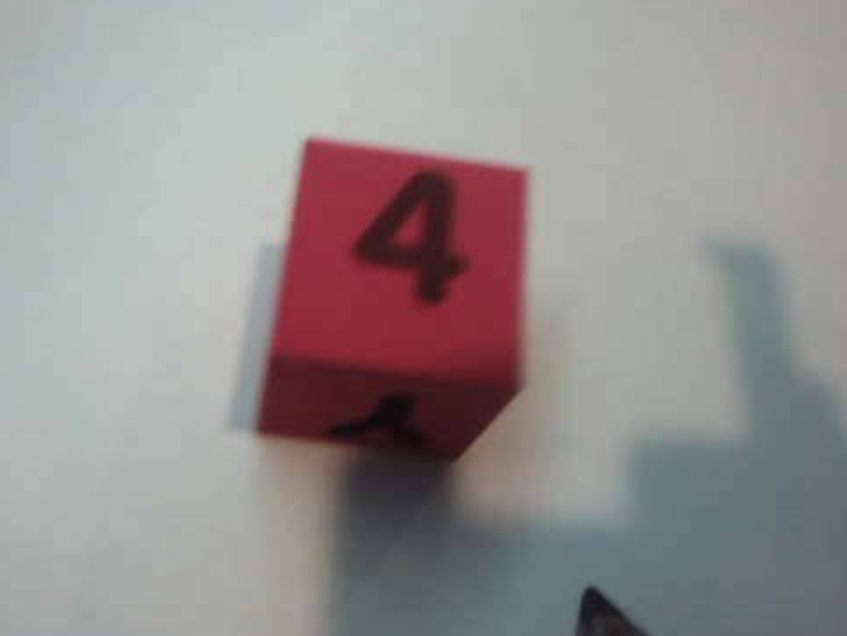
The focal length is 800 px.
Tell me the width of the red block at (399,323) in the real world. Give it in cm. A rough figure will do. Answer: Approximately 5 centimeters
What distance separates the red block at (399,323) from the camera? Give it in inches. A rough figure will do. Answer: Approximately 6 inches
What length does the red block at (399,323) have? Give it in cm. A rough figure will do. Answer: Approximately 7 centimeters
